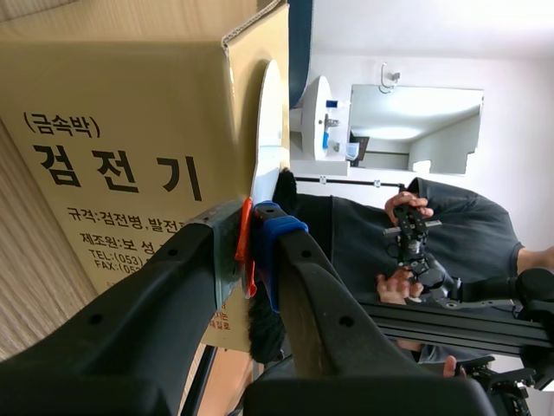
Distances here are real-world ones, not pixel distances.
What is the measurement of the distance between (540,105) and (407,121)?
876 mm

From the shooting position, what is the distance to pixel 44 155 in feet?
0.47

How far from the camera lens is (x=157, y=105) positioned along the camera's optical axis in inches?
4.53

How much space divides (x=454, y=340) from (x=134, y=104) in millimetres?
869

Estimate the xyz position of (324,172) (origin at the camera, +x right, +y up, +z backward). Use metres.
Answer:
(0.287, 0.232, -2.320)

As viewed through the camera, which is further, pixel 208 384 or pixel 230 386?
pixel 230 386

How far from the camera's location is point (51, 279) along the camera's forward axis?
0.17 meters

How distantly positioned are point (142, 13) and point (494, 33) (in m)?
2.46

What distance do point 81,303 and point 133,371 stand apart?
0.16 metres

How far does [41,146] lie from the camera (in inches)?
5.51

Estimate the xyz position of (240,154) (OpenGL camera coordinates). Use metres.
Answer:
(-0.016, 0.019, -0.126)

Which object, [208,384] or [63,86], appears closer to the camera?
[63,86]

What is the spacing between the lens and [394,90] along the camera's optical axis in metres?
2.52

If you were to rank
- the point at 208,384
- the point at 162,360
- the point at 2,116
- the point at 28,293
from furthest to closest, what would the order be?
the point at 208,384 > the point at 28,293 > the point at 2,116 > the point at 162,360

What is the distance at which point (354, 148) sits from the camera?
2.60 m

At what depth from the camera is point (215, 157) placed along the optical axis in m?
0.12

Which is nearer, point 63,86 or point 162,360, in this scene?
point 162,360

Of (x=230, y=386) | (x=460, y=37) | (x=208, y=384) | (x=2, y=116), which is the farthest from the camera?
(x=460, y=37)

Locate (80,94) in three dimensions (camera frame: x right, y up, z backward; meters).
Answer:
(-0.072, 0.040, -0.120)

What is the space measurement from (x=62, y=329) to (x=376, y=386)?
0.05 metres

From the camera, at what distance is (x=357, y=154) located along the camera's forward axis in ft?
8.61

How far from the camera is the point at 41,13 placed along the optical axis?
0.15 m

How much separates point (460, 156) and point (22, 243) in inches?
111.99
